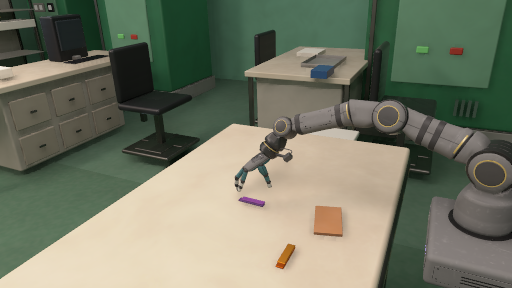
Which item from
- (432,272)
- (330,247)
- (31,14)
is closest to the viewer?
(432,272)

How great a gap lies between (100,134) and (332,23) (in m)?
3.274

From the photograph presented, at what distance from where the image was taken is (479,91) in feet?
10.558

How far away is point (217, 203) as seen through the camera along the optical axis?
1.240 meters

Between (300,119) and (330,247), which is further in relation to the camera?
(300,119)

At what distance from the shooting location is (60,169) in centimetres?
322.2

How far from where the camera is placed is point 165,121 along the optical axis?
14.133 ft

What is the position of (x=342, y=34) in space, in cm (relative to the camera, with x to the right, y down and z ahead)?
(116.2, -147.0, 510.8)

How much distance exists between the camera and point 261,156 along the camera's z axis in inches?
46.35

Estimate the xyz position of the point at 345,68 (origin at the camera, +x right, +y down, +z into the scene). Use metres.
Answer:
(0.757, -0.639, 3.219)

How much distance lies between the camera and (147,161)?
10.957ft

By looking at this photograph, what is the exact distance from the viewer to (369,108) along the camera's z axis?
1.011 metres

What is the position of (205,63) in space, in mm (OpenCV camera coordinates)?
(-710, -1131, 5344)

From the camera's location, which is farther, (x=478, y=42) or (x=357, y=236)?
(x=478, y=42)

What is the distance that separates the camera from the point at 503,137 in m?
3.249

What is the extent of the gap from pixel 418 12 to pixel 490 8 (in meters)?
0.517

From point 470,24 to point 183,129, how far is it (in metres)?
2.805

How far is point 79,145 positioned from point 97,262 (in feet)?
9.492

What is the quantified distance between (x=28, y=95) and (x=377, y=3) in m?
3.010

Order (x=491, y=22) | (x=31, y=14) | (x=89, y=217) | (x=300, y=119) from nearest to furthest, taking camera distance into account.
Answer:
1. (x=300, y=119)
2. (x=89, y=217)
3. (x=491, y=22)
4. (x=31, y=14)

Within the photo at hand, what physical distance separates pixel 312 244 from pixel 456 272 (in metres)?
0.350

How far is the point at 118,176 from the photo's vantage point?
121.69 inches
